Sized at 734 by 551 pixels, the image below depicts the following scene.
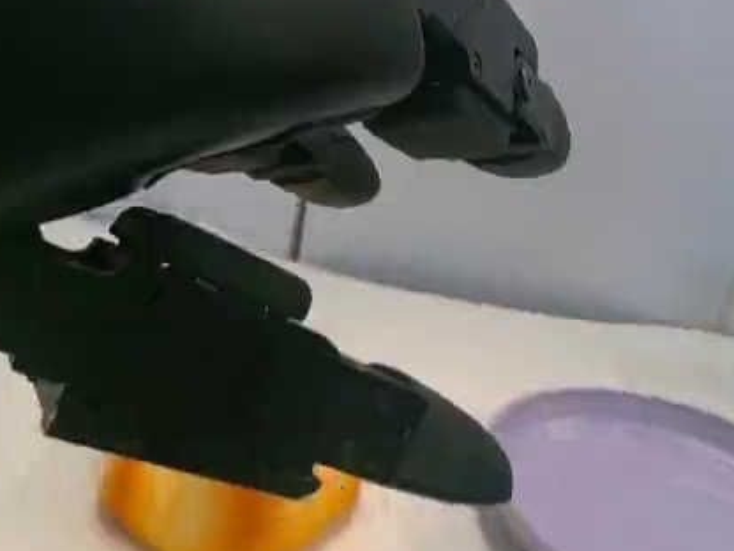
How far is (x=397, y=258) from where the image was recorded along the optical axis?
0.634m

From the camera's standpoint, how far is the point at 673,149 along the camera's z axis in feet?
1.922

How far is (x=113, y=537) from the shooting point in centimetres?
28.0

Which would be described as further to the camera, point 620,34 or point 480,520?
point 620,34

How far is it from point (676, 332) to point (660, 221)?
0.116 meters

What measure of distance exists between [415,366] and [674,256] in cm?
30.2

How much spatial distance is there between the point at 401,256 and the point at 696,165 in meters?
0.276

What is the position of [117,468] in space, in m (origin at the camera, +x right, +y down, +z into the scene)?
(-0.098, 0.077, 0.286)

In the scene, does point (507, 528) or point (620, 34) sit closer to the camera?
point (507, 528)

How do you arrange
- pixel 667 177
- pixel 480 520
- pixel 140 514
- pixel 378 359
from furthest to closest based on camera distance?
pixel 667 177, pixel 378 359, pixel 480 520, pixel 140 514

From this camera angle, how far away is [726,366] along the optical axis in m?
0.590

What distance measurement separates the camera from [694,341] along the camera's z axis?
0.637 m

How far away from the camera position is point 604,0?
53.7cm

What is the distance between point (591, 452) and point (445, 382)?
12.0cm

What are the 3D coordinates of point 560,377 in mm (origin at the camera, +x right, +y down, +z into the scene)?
(144, 76, 510)

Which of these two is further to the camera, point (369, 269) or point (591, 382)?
point (369, 269)

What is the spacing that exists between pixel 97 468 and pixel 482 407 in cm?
22.8

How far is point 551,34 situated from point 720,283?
29.3 cm

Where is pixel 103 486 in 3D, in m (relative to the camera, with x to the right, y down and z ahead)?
(-0.112, 0.090, 0.308)

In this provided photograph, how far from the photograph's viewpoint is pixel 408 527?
316 mm

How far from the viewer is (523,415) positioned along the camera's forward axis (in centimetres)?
37.6

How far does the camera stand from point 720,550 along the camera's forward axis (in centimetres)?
31.8

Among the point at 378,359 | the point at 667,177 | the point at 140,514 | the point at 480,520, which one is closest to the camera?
the point at 140,514
